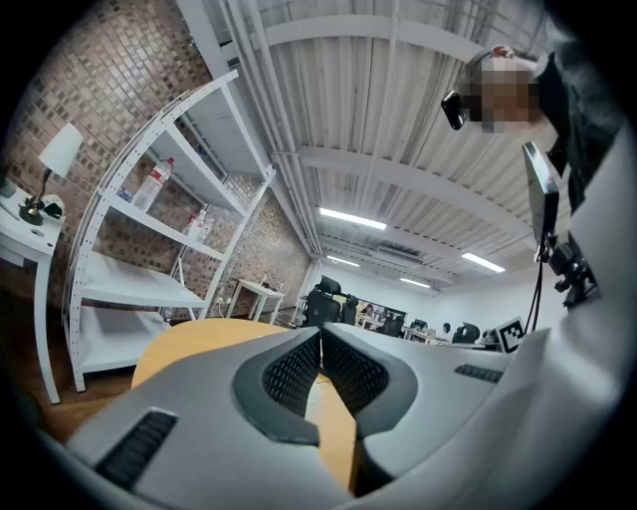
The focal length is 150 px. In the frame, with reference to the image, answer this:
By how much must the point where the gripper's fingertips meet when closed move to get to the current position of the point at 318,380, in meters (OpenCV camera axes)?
(-0.013, 0.354, 0.295)

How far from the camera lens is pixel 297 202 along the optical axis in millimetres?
2836

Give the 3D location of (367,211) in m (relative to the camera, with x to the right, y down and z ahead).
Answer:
(0.995, -0.913, 3.021)

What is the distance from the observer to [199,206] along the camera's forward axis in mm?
1238

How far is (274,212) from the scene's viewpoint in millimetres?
2623

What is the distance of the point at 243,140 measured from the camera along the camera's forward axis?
87.9 centimetres

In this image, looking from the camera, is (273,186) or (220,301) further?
(273,186)

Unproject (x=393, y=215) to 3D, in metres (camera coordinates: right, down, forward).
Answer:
(1.479, -0.796, 2.815)

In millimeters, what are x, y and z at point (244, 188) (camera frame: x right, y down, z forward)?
(-1003, -872, 1761)

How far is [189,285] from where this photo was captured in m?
1.354

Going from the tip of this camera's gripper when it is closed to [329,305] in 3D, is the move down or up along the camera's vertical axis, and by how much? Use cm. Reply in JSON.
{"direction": "down", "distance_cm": 47.7}

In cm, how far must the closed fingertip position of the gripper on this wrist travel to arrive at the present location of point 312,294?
134.9

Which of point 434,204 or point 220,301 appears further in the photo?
point 434,204

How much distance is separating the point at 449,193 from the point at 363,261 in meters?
3.363

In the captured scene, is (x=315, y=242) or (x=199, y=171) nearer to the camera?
(x=199, y=171)

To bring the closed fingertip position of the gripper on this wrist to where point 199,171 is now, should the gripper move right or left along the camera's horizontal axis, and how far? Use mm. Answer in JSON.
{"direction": "left", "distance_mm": 719}

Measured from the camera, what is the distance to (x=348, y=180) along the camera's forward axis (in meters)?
2.405

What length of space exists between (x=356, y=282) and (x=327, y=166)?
3.634 meters

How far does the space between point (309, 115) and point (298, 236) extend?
2895 mm

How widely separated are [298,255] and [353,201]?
2392 mm

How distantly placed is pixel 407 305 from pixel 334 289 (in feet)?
12.989

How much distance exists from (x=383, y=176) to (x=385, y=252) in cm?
255.9

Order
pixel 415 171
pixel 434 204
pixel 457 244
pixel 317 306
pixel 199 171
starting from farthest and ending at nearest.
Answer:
1. pixel 457 244
2. pixel 434 204
3. pixel 415 171
4. pixel 317 306
5. pixel 199 171

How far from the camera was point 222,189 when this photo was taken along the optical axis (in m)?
0.862

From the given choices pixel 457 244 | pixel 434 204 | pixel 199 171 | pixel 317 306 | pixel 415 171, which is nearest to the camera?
pixel 199 171

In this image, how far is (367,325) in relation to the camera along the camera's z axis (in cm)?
399.2

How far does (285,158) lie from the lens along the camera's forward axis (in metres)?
1.813
